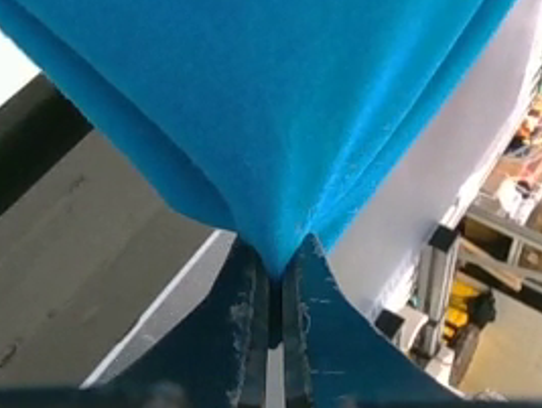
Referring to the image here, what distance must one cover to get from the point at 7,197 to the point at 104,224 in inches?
2.22

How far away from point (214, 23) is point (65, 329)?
218mm

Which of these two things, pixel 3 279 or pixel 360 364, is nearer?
pixel 360 364

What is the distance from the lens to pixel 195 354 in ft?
0.291

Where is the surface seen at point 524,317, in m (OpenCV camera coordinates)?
(1.334, 0.587, 4.183)

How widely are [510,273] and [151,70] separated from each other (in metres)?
4.201

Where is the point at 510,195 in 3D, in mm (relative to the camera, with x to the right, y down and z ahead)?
(1154, -48, 3800)

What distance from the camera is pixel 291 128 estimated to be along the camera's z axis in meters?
0.140

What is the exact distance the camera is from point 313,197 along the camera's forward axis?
0.444 ft

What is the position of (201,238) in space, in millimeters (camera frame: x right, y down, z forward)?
(-35, 16, 402)

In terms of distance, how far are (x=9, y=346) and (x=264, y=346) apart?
0.239 meters

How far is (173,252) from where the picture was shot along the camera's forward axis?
384mm

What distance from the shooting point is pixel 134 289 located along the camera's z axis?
36.7 cm

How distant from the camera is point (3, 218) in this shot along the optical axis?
0.906ft

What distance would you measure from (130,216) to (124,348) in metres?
0.078

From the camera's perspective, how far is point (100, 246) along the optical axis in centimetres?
33.0

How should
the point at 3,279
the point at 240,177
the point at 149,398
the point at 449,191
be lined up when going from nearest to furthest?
the point at 149,398
the point at 240,177
the point at 3,279
the point at 449,191

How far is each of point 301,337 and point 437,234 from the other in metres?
0.784

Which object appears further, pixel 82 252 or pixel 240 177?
pixel 82 252

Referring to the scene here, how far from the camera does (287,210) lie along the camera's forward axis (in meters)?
0.134

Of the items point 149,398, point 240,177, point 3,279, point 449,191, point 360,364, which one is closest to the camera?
point 149,398

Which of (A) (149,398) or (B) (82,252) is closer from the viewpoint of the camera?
(A) (149,398)

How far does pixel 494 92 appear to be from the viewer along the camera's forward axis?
2.694 ft
